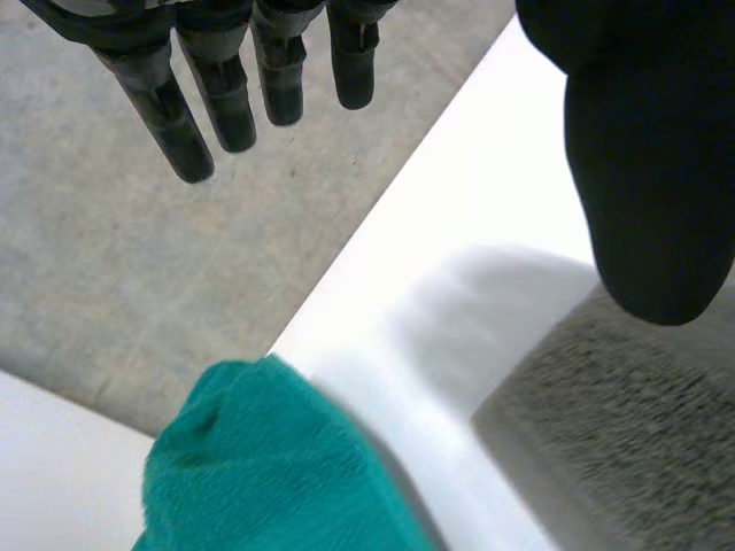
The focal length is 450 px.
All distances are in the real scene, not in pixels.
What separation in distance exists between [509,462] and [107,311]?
1.583 feet

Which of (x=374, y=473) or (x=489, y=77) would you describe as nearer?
(x=374, y=473)

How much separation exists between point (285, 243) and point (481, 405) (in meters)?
0.38

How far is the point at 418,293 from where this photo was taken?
1.029ft

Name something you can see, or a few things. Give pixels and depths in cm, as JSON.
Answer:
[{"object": "crumpled green cloth", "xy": [264, 458], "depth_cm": 19.8}]

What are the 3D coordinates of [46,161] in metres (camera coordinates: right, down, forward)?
(-0.326, -0.120, 0.452)

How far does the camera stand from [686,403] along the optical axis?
137 millimetres

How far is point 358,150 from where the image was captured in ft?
1.73

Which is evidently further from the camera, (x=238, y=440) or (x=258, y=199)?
(x=258, y=199)

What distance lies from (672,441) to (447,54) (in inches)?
19.66

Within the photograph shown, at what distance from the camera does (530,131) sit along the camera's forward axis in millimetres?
315

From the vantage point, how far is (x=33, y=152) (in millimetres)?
448

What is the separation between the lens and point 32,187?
45.6 cm

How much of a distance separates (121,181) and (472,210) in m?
0.37

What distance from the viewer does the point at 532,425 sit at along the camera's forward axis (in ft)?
0.57

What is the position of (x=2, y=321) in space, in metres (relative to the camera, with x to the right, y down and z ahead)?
(-0.394, 0.046, 0.481)

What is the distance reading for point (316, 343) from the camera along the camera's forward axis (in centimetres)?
43.0

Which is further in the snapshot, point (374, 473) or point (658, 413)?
point (374, 473)
